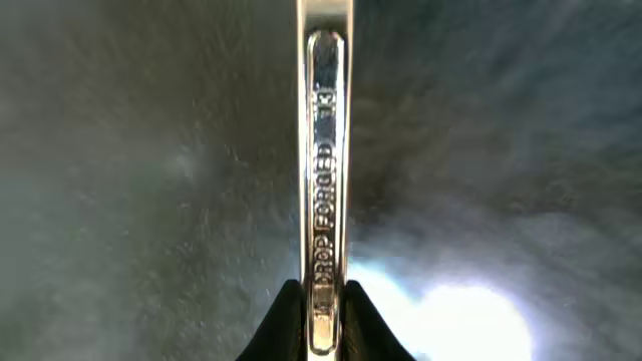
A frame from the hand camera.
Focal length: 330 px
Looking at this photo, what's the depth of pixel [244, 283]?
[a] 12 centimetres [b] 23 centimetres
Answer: [b] 23 centimetres
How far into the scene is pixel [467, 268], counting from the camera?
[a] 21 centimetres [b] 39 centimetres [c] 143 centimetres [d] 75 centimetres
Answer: [a] 21 centimetres
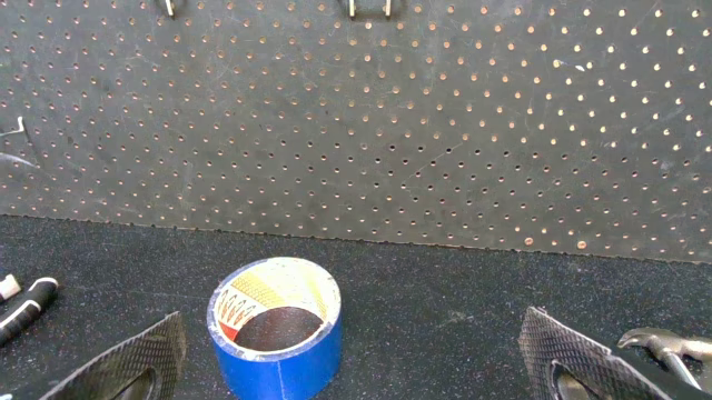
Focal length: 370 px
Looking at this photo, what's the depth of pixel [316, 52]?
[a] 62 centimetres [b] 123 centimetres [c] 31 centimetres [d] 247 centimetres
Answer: [c] 31 centimetres
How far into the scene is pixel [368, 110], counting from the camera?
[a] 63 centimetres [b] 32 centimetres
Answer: [b] 32 centimetres
